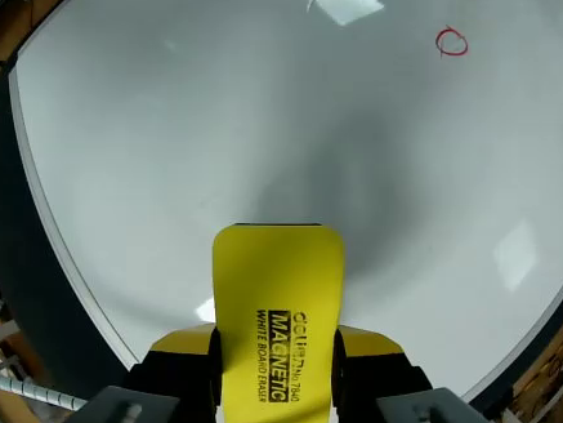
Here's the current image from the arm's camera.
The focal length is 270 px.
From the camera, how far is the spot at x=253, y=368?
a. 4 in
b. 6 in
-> a. 4 in
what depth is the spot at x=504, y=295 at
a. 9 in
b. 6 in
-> b. 6 in
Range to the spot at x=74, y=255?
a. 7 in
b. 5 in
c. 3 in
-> a. 7 in
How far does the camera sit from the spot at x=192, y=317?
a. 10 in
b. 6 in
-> b. 6 in
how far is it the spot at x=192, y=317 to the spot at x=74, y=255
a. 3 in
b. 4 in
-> b. 4 in
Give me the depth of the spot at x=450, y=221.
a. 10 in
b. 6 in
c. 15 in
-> b. 6 in
